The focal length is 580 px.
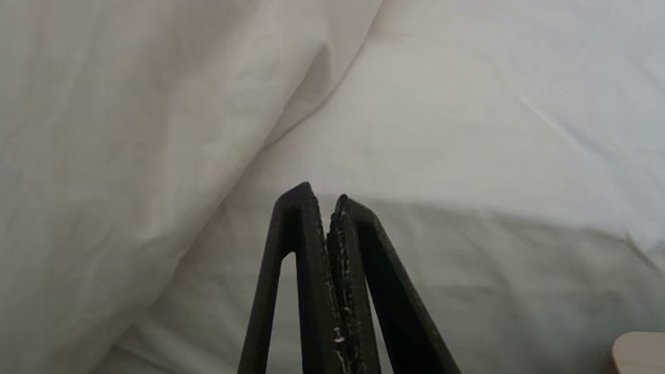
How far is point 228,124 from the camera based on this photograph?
0.993 ft

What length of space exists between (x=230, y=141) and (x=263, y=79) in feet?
0.128

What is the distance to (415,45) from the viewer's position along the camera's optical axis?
1.392 feet

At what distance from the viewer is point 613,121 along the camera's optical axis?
1.257 feet

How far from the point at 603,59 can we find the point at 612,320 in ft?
0.586

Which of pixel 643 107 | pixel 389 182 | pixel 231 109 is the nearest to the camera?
pixel 231 109

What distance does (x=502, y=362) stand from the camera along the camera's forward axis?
1.286 ft

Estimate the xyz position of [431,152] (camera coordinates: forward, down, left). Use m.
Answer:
(0.357, -0.020, -0.058)

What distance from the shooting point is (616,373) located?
318 mm

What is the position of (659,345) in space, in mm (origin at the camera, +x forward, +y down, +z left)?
(329, 87, -179)

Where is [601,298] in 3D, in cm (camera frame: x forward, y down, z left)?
(36.3, 6.8, -16.2)

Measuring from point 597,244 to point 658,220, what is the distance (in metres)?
0.036

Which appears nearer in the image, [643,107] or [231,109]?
[231,109]

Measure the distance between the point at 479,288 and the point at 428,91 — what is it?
0.129 meters

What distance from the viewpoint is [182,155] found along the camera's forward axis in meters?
0.290

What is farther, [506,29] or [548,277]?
[506,29]

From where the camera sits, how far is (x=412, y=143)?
35.9 centimetres

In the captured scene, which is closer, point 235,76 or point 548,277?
point 235,76

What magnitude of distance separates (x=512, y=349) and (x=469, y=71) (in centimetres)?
18.5

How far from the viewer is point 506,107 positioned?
385 millimetres

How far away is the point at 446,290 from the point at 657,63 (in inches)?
8.51

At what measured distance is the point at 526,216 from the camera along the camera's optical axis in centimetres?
34.5

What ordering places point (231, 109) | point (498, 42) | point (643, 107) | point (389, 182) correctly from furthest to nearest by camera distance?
point (498, 42) → point (643, 107) → point (389, 182) → point (231, 109)
